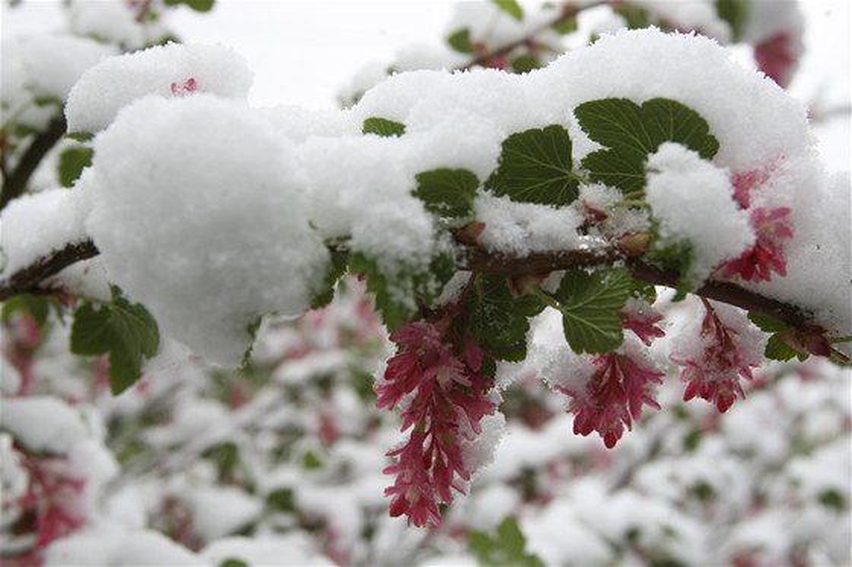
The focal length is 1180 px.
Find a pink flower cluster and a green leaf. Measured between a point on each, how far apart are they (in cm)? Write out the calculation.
Pink flower cluster: at (432, 415), depth ≈ 31.7 cm
Green leaf: at (638, 137), depth ≈ 30.0 cm
Gap across the image ≈ 8.9 cm
Depth gap = 31.7 - 30.0 = 1.7 cm
Distance = √(gap across the image² + depth gap²) = √(8.9² + 1.7²) = 9.1 cm
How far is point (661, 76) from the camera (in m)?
0.306
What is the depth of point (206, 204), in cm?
26.6
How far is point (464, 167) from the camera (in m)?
0.283
